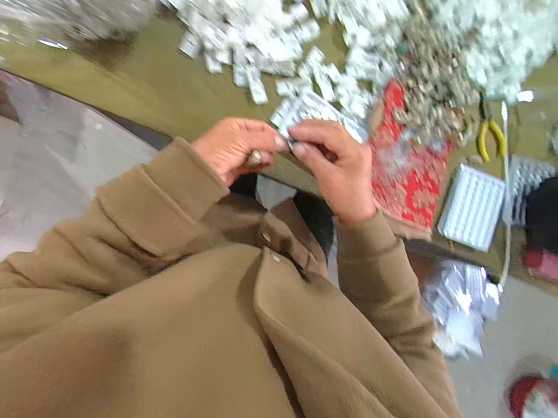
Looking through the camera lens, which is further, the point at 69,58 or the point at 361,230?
the point at 69,58

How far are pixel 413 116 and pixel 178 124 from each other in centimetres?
37.9

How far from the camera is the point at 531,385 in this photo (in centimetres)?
123.4

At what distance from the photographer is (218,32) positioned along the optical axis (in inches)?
14.05

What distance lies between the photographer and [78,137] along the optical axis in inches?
37.74

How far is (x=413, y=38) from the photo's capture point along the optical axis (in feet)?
1.29

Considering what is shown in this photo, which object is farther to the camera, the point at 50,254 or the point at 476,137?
the point at 476,137

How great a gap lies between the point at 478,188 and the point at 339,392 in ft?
1.53

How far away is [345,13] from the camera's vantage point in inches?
15.58

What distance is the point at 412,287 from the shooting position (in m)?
0.30

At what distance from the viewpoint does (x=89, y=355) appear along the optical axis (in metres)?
0.15

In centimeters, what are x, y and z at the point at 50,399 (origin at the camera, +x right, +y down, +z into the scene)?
(-11.8, 9.9, 12.6)

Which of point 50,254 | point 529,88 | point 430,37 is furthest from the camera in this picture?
point 529,88

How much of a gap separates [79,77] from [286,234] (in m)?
0.39

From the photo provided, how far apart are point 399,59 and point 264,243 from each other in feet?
1.20

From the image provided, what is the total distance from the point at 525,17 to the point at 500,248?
0.40m

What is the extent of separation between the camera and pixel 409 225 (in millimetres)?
413

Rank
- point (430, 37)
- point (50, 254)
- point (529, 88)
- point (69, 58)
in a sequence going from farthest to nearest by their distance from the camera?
point (529, 88), point (430, 37), point (69, 58), point (50, 254)

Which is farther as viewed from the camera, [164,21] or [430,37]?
[430,37]

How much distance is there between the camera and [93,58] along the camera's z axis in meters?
0.34

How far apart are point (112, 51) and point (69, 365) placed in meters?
0.39

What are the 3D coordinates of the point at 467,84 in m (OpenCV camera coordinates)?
(0.336, -0.222, 0.441)

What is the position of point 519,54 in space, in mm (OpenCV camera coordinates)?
(423, -272, 434)
